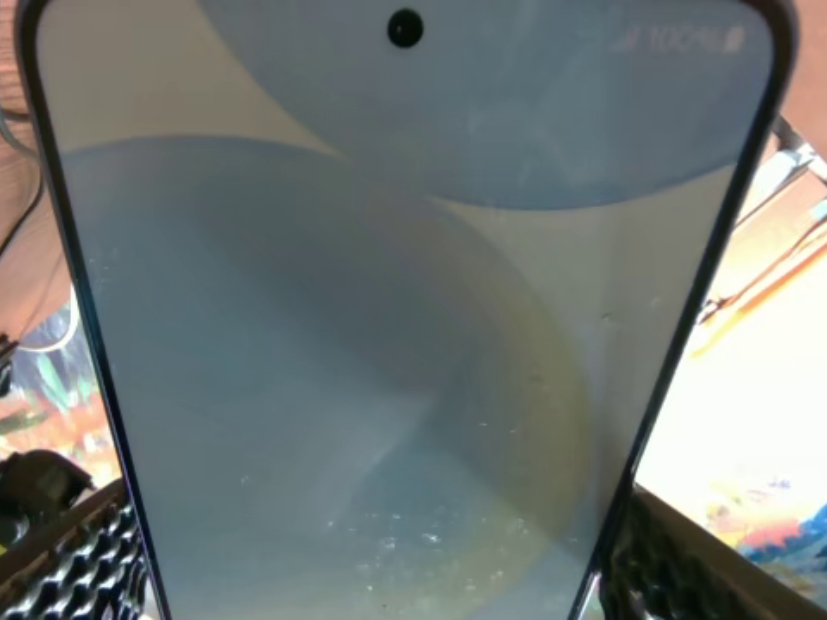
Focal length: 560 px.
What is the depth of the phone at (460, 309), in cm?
6.7
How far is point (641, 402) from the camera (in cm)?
7.2
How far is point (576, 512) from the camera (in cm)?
8.1
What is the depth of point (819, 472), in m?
1.10
